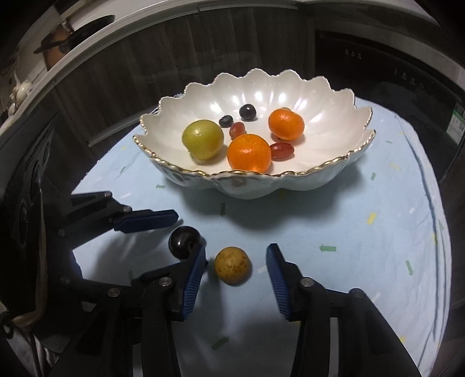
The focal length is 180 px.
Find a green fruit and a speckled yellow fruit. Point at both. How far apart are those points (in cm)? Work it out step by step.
Green fruit: at (203, 140), depth ≈ 17.8 cm
Speckled yellow fruit: at (232, 264), depth ≈ 11.5 cm
Offset across the image ≈ 11.1 cm
Depth offset = 17.8 − 11.5 = 6.3 cm
Total distance = √(offset across the image² + depth offset²) = √(11.1² + 6.3²) = 12.8 cm
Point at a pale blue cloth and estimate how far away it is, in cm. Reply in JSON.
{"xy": [363, 246], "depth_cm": 12.1}
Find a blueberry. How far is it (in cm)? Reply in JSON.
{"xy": [226, 121], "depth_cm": 24.5}
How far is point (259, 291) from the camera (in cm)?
11.9
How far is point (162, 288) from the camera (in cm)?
7.0
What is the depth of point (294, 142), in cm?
20.9
